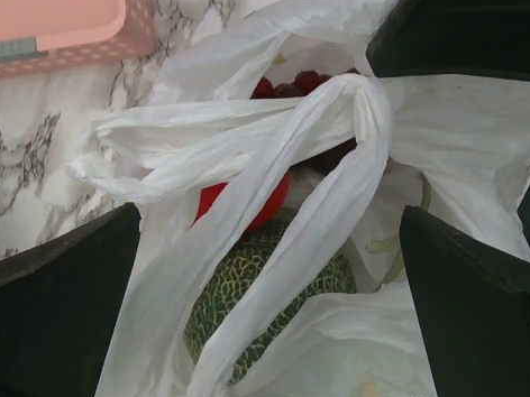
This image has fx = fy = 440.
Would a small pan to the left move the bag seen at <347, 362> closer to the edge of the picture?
yes
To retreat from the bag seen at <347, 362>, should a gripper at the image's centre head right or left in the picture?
left
